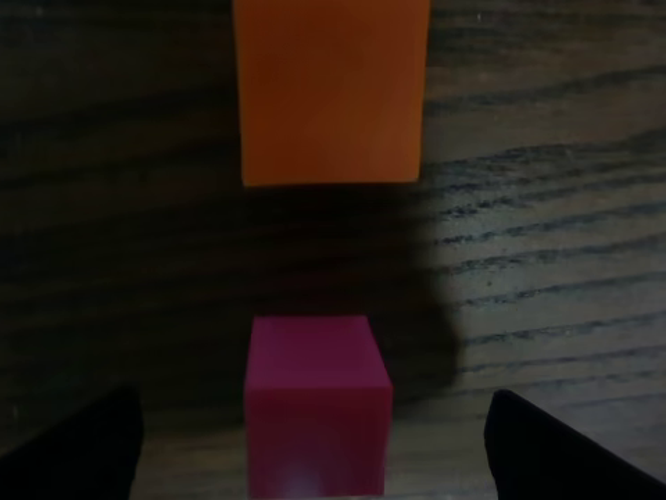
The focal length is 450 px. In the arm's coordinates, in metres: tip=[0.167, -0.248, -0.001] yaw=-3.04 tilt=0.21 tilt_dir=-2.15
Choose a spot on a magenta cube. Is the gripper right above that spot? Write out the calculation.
Magenta cube: at (317, 403)
Where the gripper would land: (308, 417)
Gap right in the picture ≈ 0.001 m
Gap up in the picture ≈ 0.015 m
Picture right, in the arm's axes = (cos(yaw), sin(yaw)) = (cos(-3.04), sin(-3.04)) = (-0.995, -0.101)
Picture up, in the arm's axes = (-sin(yaw), cos(yaw)) = (0.101, -0.995)
Move = gap right × picture right + gap up × picture up = 0.001 × (-0.995, -0.101) + 0.015 × (0.101, -0.995) = (0.001, -0.015) m
Target = tip + move = (0.167, -0.248) + (0.001, -0.015) = (0.168, -0.263) m
Distance to move = √(0.001² + (-0.015)²) = 0.015 m
Lined up (within 0.02 m)? 0.015 < 0.02, so yes
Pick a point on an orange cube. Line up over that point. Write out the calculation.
Orange cube: at (329, 90)
Where the gripper would land: (308, 417)
Gap right in the picture ≈ 0.002 m
Gap up in the picture ≈ 0.065 m
Picture right, in the arm's axes = (cos(yaw), sin(yaw)) = (cos(-3.04), sin(-3.04)) = (-0.995, -0.101)
Picture up, in the arm's axes = (-sin(yaw), cos(yaw)) = (0.101, -0.995)
Move = gap right × picture right + gap up × picture up = 0.002 × (-0.995, -0.101) + 0.065 × (0.101, -0.995) = (0.005, -0.065) m
Target = tip + move = (0.167, -0.248) + (0.005, -0.065) = (0.172, -0.313) m
Distance to move = √(0.005² + (-0.065)²) = 0.065 m
Already lined up (within 0.02 m)? 0.065 ≥ 0.02, so no
